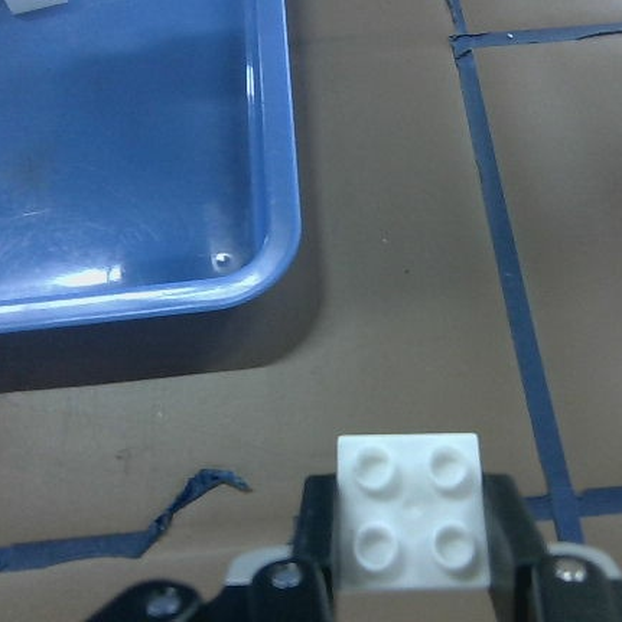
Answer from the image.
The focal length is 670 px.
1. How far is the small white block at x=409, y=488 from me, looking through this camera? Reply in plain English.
About 14.6 centimeters.
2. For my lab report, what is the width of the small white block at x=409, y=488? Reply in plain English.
My estimate is 3.1 centimeters.
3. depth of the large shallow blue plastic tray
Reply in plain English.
It's roughly 34.1 centimeters from the lens.
